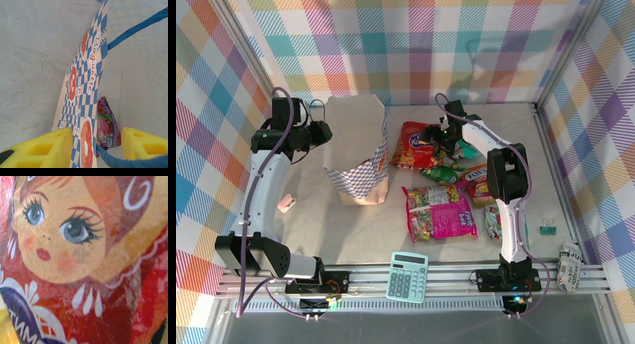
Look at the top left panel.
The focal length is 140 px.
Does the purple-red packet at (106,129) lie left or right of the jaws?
right
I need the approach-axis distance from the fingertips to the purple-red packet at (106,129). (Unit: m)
approx. 0.185 metres
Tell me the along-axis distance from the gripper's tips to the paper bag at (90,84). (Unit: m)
approx. 0.052 metres
